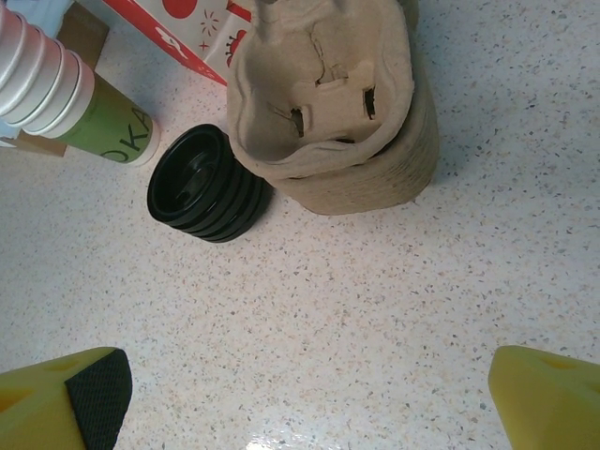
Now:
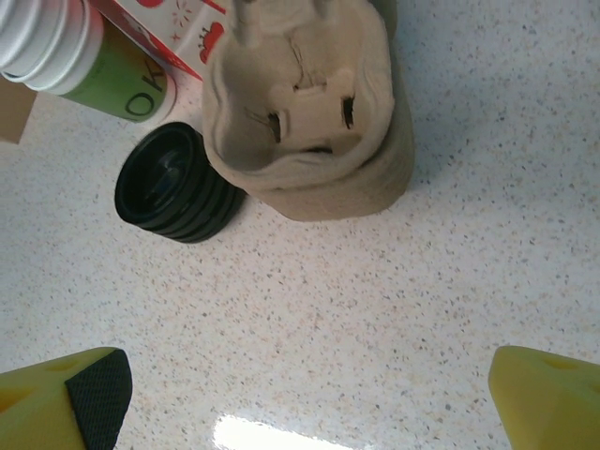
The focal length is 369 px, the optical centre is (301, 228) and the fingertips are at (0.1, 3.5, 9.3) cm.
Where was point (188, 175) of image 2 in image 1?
[215, 173]
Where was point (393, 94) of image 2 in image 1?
[412, 77]
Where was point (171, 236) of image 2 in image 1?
[199, 235]
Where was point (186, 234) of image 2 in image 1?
[214, 232]
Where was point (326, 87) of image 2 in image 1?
[347, 80]
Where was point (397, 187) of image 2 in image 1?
[422, 175]
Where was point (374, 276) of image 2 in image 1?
[401, 270]
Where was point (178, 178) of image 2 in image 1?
[206, 177]
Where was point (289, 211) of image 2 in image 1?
[312, 203]
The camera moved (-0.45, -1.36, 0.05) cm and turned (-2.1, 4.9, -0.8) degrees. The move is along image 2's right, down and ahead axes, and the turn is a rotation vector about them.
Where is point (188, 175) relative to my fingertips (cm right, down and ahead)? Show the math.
Same point in image 1: (215, 173)
Lens distortion: small
Without the rotation = (215, 173) rotated by (2.1, -4.9, 0.8) degrees = (181, 156)
Shift in y = 156 − 175 = -19 px
Pixels from centre = 156 − 228 = -72 px
Depth = (focal length × move down − pixels from centre × move ahead) / shift = (369 × (-1.36) − (-72) × 0.05) / (-19) = (-501.84 − (-3.6)) / (-19) = -498.24 / (-19) = 26.2 cm
Right of the camera = (x − centre x) × depth / focal length = (188 − 301) × 26.2 / 369 = -8.0 cm
Down from the camera = (y − centre y) × depth / focal length = (175 − 228) × 26.2 / 369 = -3.8 cm
From the fingertips = (right, down, depth) − fingertips = (-8.0, -3.8, 26.2) − (0.1, 3.5, 9.3) = (-8.1, -7.3, 16.9) cm
Would closing now pinch that exact spot? no
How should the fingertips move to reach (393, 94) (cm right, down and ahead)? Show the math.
Same point in image 1: (412, 77)
Lens distortion: small
Without the rotation = (412, 77) rotated by (2.1, -4.9, 0.8) degrees = (382, 66)
Shift in y = 66 − 94 = -28 px
Pixels from centre = 66 − 228 = -162 px
Depth = (focal length × move down − pixels from centre × move ahead) / shift = (369 × (-1.36) − (-162) × 0.05) / (-28) = (-501.84 − (-8.1)) / (-28) = -493.74 / (-28) = 17.6 cm
Right of the camera = (x − centre x) × depth / focal length = (393 − 301) × 17.6 / 369 = 4.4 cm
Down from the camera = (y − centre y) × depth / focal length = (94 − 228) × 17.6 / 369 = -6.4 cm
From the fingertips = (right, down, depth) − fingertips = (4.4, -6.4, 17.6) − (0.1, 3.5, 9.3) = (4.3, -9.9, 8.3) cm
Would closing now pinch that exact spot? no
